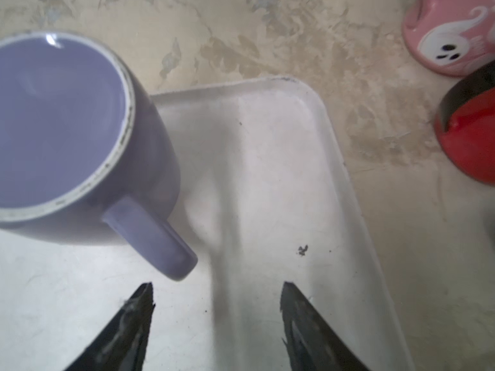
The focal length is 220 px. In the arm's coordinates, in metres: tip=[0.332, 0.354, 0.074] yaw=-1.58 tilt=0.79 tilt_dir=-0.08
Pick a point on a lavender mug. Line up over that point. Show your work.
Lavender mug: pixel (48, 151)
Spot straight below the gripper: (209, 283)
Gap right in the image: about -0.061 m
Gap up in the image: about 0.050 m
Image right, in the arm's axes = (cos(yaw), sin(yaw)) = (cos(-1.58), sin(-1.58)) = (-0.009, -1.000)
Image up, in the arm's axes = (-sin(yaw), cos(yaw)) = (1.000, -0.009)
Move = gap right * image right + gap up * image up = -0.061 * (-0.009, -1.000) + 0.050 * (1.000, -0.009) = (0.051, 0.061) m
Target = tip + move = (0.332, 0.354) + (0.051, 0.061) = (0.383, 0.415) m
Length of the move = sqrt(0.051^2 + 0.061^2) = 0.080 m
Lined up already (within 0.02 m)? 0.080 >= 0.02, so no
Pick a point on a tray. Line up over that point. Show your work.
Tray: pixel (266, 216)
Spot straight below the gripper: (209, 283)
Gap right in the image: about 0.042 m
Gap up in the image: about 0.041 m
Image right, in the arm's axes = (cos(yaw), sin(yaw)) = (cos(-1.58), sin(-1.58)) = (-0.009, -1.000)
Image up, in the arm's axes = (-sin(yaw), cos(yaw)) = (1.000, -0.009)
Move = gap right * image right + gap up * image up = 0.042 * (-0.009, -1.000) + 0.041 * (1.000, -0.009) = (0.041, -0.042) m
Target = tip + move = (0.332, 0.354) + (0.041, -0.042) = (0.373, 0.312) m
Length of the move = sqrt(0.041^2 + (-0.042)^2) = 0.059 m
Lined up already (within 0.02 m)? 0.059 >= 0.02, so no
